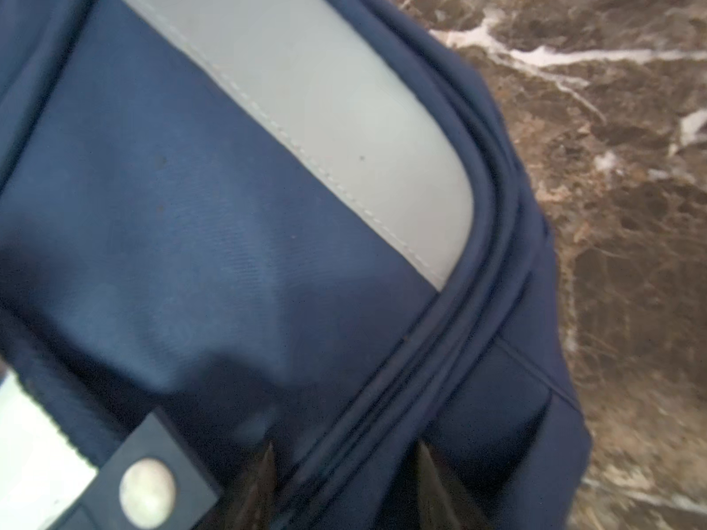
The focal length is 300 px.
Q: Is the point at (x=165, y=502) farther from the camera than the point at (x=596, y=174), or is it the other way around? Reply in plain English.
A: The point at (x=596, y=174).
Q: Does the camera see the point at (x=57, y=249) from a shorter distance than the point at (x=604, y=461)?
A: yes
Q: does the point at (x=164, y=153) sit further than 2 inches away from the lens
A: yes
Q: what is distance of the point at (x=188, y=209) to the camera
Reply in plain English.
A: Depth: 3.6 inches.
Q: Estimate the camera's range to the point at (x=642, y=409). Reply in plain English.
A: Estimated at 4.7 inches.
